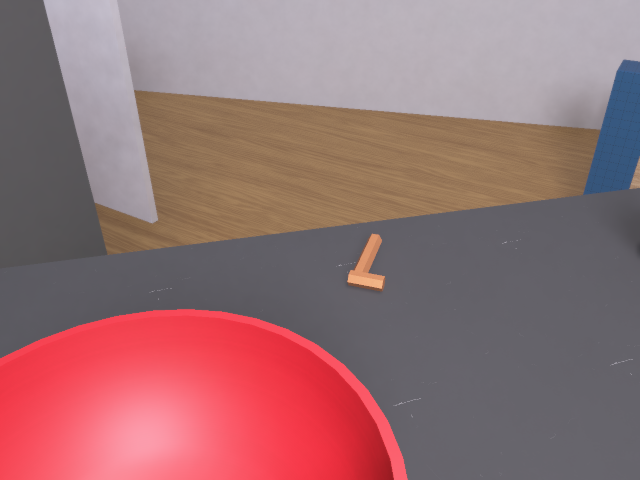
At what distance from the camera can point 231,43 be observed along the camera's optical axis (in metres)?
3.856

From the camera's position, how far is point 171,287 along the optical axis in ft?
0.895

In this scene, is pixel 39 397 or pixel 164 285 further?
pixel 164 285

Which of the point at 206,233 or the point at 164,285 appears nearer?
the point at 164,285

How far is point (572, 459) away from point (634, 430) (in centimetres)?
2.8

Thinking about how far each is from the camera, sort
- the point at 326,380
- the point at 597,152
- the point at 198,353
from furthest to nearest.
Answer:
the point at 597,152, the point at 198,353, the point at 326,380

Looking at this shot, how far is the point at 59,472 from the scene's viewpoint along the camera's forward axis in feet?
0.567

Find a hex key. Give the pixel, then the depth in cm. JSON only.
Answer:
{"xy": [364, 266], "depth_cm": 27.5}

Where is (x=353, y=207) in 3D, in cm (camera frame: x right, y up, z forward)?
(16.0, 15.5, 277.4)

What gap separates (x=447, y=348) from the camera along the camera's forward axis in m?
0.237

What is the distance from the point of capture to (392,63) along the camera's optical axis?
3656 millimetres

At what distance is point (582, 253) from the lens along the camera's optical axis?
294 millimetres

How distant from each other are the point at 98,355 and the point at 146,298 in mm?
89

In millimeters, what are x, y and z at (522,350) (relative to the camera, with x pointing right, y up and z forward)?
(82, -45, 236)

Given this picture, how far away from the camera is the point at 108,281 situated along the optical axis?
27.7 centimetres

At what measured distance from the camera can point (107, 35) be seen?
222.7cm

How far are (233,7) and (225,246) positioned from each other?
376.8 centimetres

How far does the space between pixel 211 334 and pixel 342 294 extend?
0.097 m
